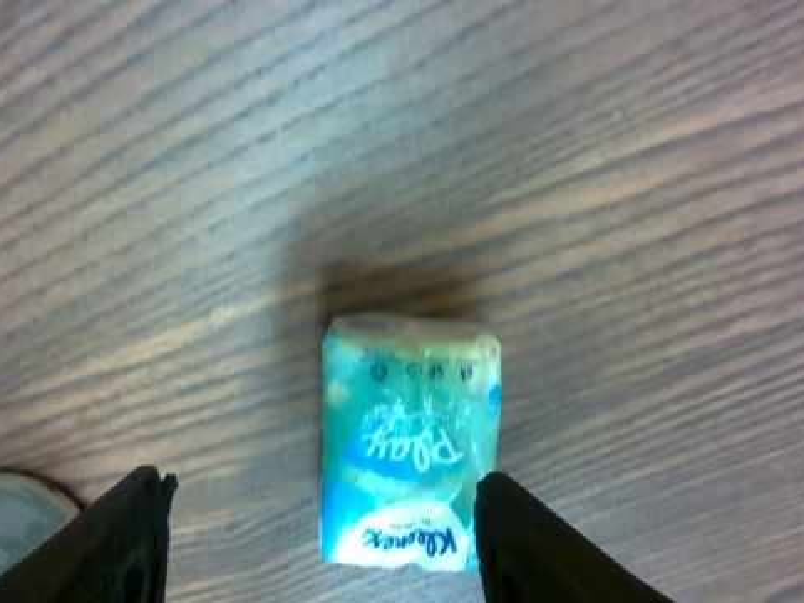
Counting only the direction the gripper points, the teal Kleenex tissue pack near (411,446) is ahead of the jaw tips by 4.3cm.
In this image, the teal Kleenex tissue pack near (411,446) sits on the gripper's right.
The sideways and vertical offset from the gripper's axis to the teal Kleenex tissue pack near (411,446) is 2.0cm right and 2.4cm down.
